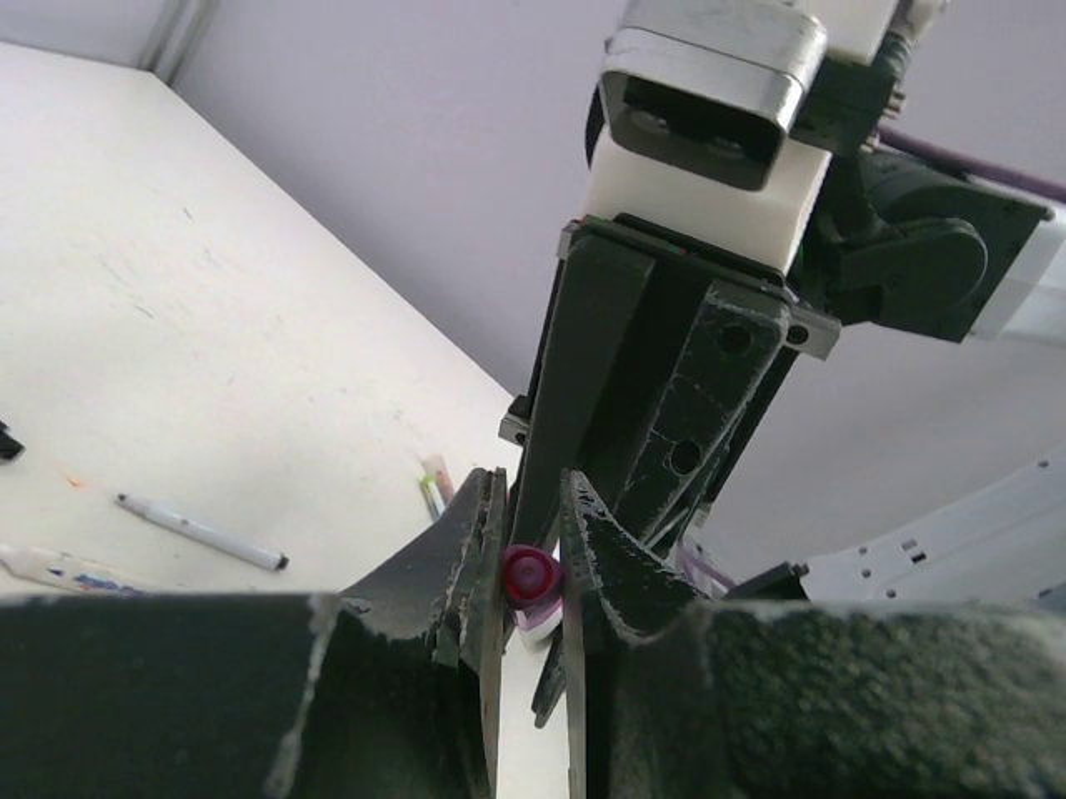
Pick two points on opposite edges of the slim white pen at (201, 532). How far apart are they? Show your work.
Physical size ≈ 8.5 cm
Opposite edges: (117, 499), (286, 566)
Apparent size = √((286 - 117)² + (566 - 499)²) = 182 px
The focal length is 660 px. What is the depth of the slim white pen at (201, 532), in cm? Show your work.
Depth = focal length · physical size / apparent size = 660 · 8.5 / 182 = 30.8 cm
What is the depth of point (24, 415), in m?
0.31
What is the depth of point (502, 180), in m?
0.66
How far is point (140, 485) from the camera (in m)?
0.32
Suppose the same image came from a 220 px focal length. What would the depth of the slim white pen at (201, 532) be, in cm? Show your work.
Depth = focal length · physical size / apparent size = 220 · 8.5 / 182 = 10.3 cm
